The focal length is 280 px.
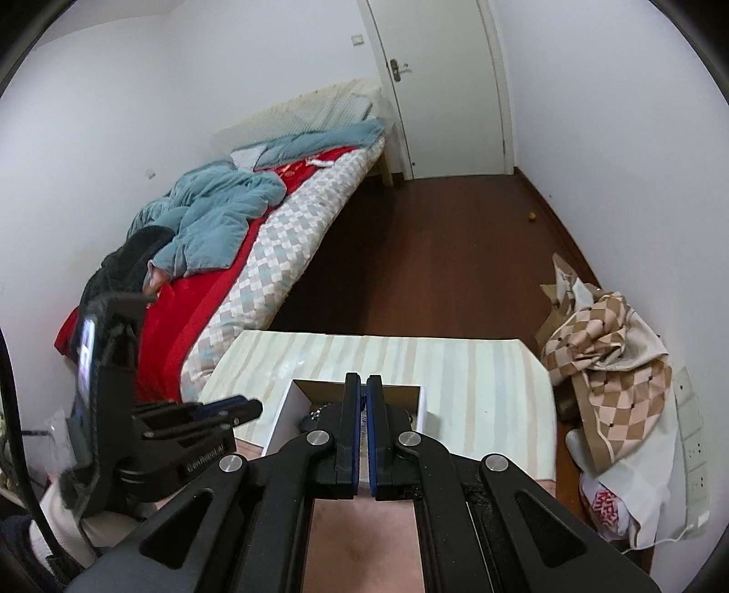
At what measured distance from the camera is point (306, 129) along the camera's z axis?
182.3 centimetres

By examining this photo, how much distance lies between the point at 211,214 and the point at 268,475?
925 millimetres

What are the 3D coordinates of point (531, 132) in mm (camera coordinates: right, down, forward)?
(1074, -1130, 1277)

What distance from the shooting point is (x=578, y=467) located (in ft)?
1.675

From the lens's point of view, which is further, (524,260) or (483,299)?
(524,260)

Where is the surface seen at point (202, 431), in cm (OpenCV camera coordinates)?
(-9.5, 7.2, 13.5)

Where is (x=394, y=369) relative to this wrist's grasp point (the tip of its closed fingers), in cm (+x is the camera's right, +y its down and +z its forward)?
(4.8, 5.4, 28.9)

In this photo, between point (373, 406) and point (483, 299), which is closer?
point (373, 406)

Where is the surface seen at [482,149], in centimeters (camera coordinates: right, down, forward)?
(93.9, -125.9, 180.0)

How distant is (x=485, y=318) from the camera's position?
38.87 inches

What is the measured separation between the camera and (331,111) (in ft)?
5.571

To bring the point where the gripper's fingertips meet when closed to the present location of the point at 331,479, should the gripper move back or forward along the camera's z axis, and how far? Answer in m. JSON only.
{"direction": "back", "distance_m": 0.063}

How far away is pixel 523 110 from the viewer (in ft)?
4.190

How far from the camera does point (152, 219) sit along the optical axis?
116.1cm

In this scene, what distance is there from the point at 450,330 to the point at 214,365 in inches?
30.87

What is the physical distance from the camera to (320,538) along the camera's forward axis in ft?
0.844

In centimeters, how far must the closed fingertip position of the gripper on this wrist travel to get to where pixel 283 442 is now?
25.8

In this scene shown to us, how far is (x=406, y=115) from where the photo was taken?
174.0 centimetres

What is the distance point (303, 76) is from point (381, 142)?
3.055 ft

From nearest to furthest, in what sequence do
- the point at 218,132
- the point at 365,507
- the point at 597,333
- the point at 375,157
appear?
the point at 365,507 → the point at 597,333 → the point at 375,157 → the point at 218,132

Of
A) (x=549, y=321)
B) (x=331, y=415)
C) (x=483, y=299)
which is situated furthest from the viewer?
(x=483, y=299)

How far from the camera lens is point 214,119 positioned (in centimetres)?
189.4

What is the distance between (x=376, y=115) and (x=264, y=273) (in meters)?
1.663

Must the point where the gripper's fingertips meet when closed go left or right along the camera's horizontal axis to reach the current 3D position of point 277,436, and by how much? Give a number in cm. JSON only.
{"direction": "left", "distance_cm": 10.8}

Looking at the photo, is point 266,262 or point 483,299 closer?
point 266,262

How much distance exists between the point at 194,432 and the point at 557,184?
1696 millimetres

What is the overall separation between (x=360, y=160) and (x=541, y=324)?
1158 mm
